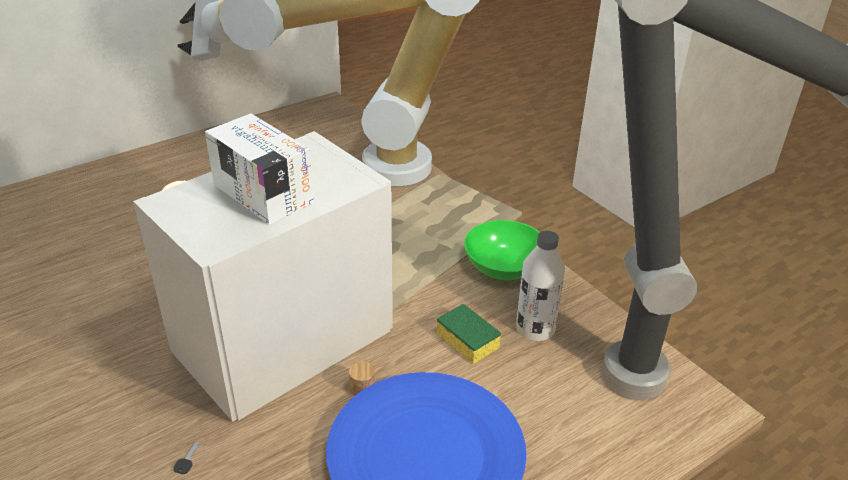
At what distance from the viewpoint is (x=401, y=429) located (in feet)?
3.50

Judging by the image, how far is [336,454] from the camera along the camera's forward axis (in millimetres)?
1014

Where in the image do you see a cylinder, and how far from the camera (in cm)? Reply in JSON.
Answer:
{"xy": [361, 376], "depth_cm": 109.9}

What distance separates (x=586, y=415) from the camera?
1095 millimetres

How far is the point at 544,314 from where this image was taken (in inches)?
46.38

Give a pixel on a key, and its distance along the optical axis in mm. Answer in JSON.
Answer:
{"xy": [185, 462], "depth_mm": 1018}

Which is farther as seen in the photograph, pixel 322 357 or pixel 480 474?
pixel 322 357

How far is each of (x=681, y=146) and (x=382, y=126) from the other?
1597 mm

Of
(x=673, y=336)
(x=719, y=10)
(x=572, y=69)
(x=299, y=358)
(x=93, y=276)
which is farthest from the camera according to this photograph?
(x=572, y=69)

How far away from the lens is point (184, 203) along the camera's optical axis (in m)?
1.01

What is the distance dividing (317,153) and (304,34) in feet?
2.34

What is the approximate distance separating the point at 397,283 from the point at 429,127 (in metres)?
2.29

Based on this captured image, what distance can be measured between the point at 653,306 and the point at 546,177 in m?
2.23

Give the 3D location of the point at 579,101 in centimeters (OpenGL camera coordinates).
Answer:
(73.9, 65.9, -375.2)

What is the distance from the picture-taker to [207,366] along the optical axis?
1.06 m

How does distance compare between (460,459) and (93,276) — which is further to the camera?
(93,276)

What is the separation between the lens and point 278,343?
1.06 metres

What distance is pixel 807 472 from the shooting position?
2.08m

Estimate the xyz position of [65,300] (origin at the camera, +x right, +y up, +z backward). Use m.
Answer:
(-0.575, -0.097, -1.266)
